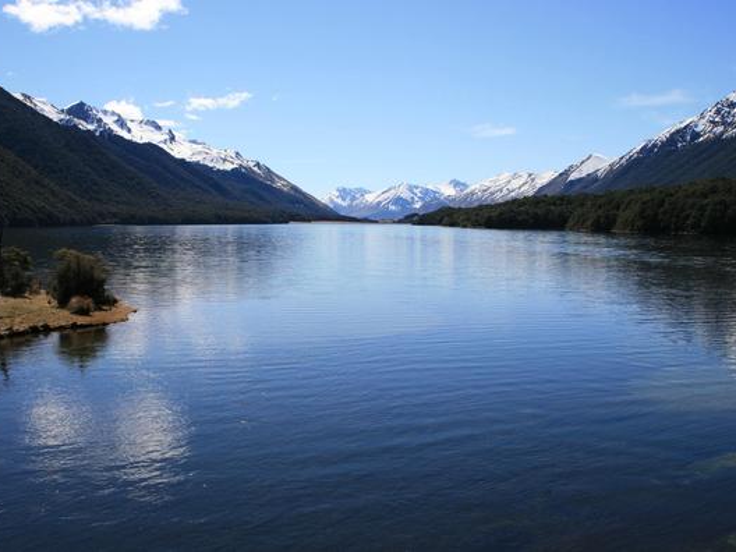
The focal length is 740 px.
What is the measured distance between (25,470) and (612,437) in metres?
18.4

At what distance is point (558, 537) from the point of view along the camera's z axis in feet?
56.8

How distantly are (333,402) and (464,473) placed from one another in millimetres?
8794

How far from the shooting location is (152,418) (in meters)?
26.9

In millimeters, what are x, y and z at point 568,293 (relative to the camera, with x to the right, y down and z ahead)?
(18402, 1608, 67607)

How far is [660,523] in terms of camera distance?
18.2 m

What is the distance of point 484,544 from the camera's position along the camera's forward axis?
17.0 metres

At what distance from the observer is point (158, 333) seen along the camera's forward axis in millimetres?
45493

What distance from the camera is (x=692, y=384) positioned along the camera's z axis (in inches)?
1281

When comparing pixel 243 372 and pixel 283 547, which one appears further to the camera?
pixel 243 372

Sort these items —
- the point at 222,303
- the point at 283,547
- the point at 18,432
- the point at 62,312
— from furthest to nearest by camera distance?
the point at 222,303 > the point at 62,312 > the point at 18,432 > the point at 283,547

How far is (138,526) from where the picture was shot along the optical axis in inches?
706

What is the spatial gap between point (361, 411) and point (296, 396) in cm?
349

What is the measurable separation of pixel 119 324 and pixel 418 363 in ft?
75.1

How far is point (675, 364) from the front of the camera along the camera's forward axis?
3661cm

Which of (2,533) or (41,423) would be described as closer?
(2,533)

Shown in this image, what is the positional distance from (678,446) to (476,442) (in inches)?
257

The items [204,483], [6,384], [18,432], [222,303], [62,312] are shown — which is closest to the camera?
[204,483]

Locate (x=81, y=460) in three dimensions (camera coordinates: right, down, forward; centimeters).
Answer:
(-865, 558, 2237)

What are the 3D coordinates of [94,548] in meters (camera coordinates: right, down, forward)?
(-6.26, 6.23, 16.92)

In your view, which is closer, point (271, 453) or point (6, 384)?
point (271, 453)

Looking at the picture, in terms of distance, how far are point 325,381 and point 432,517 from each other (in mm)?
14763

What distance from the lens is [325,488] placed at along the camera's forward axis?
66.1 ft
